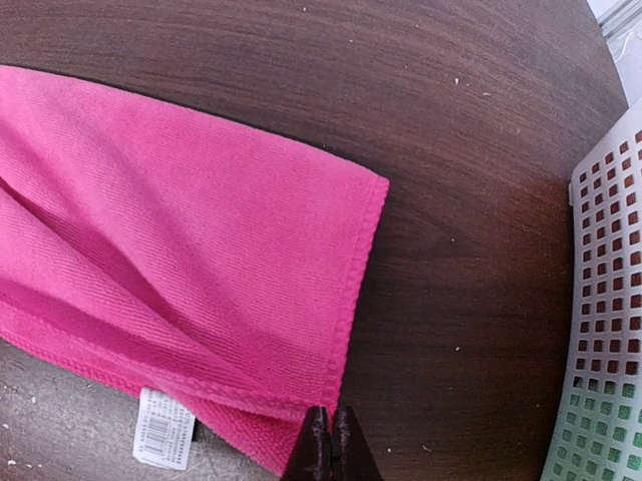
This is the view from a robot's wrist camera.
<question>How far is the white label at (166, 428) from me, looking through this camera in cm?</question>
<answer>11.5 cm from the camera.</answer>
<question>Can you estimate how far the white label at (166, 428) is from the point at (205, 299) in cm?</question>
<answer>5.9 cm or so.</answer>
<question>depth of the point at (360, 110)
Use cm.</question>
<answer>It's roughly 17.1 cm from the lens.</answer>
<question>Which is farther out, the point at (514, 132) or the point at (270, 460)?</question>
<answer>It would be the point at (514, 132).</answer>
<question>Please tell me the depth of the point at (379, 335) as seen from the camera. Use cm.</question>
<answer>Roughly 14.9 cm.</answer>
<question>Tell me if the point at (138, 312) is beyond 27 cm from the camera. (yes/no)</question>
<answer>No.</answer>
